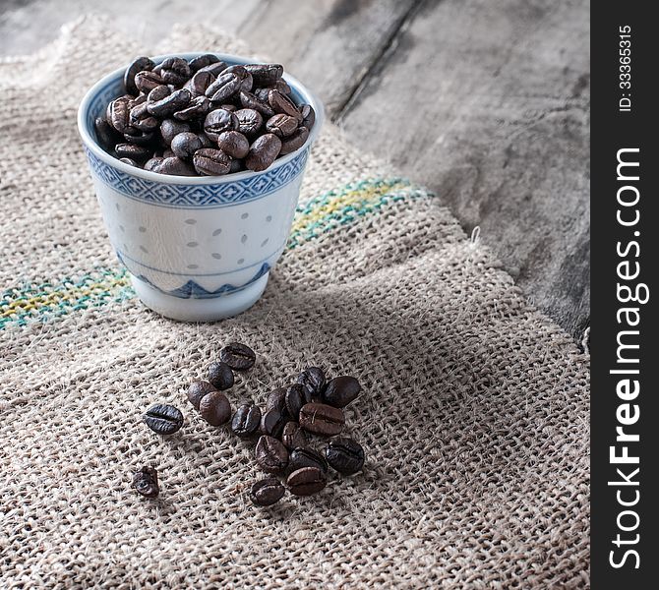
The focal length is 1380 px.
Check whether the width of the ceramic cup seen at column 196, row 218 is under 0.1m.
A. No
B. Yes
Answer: B. Yes
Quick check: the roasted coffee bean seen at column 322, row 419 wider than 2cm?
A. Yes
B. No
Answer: B. No
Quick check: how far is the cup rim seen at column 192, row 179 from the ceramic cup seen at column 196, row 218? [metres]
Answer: 0.013m.
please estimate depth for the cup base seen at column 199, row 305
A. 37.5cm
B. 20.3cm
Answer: A. 37.5cm
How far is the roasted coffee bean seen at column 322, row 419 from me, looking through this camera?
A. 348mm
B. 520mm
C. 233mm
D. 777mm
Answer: A. 348mm
